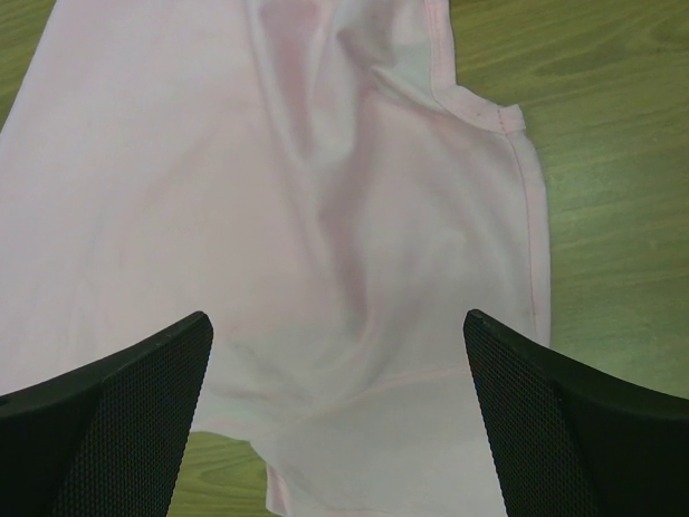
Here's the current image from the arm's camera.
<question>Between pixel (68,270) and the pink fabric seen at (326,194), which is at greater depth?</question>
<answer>pixel (68,270)</answer>
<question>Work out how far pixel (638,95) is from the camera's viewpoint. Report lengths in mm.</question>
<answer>about 224 millimeters</answer>
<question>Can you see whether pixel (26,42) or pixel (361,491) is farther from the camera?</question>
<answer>pixel (26,42)</answer>
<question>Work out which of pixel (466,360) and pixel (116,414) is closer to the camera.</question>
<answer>pixel (116,414)</answer>
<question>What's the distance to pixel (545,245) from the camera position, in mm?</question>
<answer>about 237 millimeters</answer>
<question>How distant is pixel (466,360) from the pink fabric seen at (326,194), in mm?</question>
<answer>about 127 millimeters</answer>
